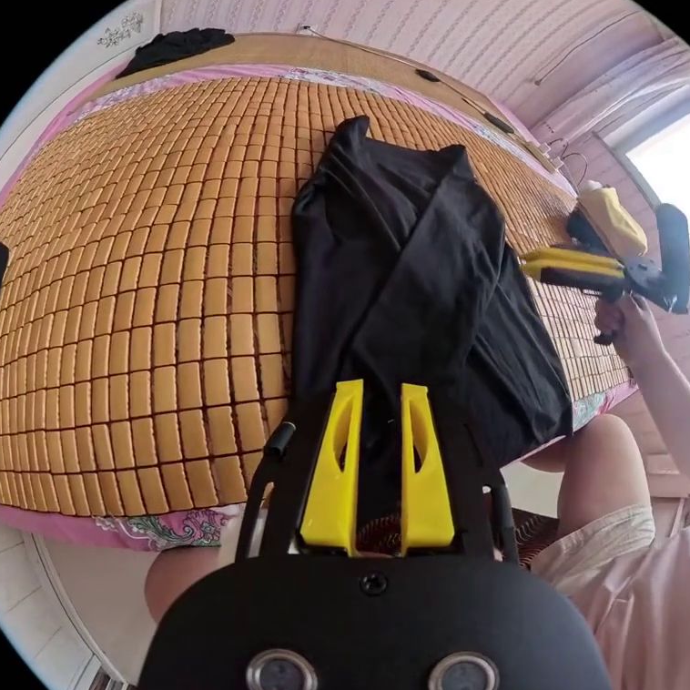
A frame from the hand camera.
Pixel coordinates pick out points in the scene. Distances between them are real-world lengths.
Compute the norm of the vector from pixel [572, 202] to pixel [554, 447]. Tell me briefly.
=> The distance is about 39.5 in.
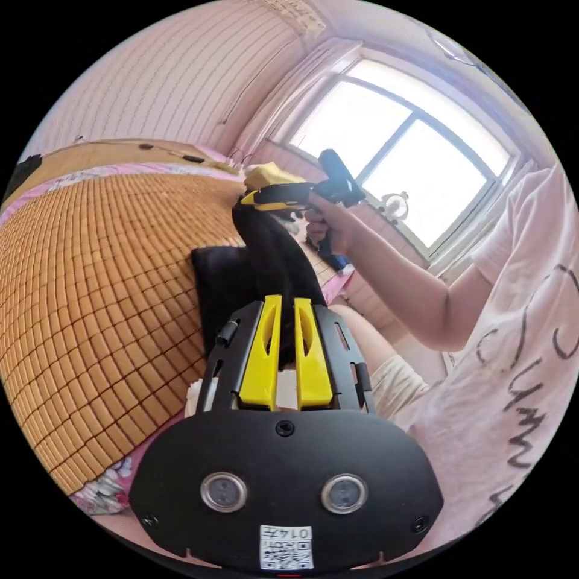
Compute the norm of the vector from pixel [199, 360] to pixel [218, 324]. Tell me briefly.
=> The distance is about 2.4 in.
